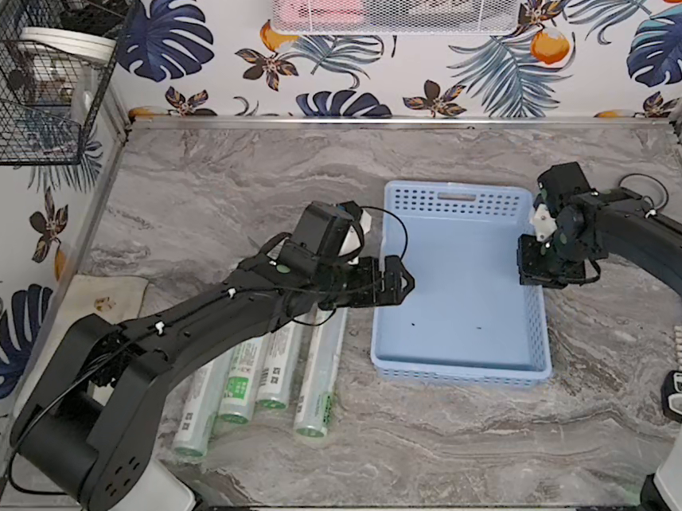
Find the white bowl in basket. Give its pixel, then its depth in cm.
(86, 44), 81.5 cm
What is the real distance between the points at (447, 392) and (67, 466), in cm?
56.4
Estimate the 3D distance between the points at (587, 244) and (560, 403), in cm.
29.0
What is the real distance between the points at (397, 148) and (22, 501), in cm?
82.5
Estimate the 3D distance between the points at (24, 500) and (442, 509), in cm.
56.1
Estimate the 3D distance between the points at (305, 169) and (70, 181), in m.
0.431
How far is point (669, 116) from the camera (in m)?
1.282
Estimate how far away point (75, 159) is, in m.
0.794
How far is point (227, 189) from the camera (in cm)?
113.8
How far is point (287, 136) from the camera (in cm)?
122.4
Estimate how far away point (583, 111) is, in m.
1.282
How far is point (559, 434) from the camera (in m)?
0.851
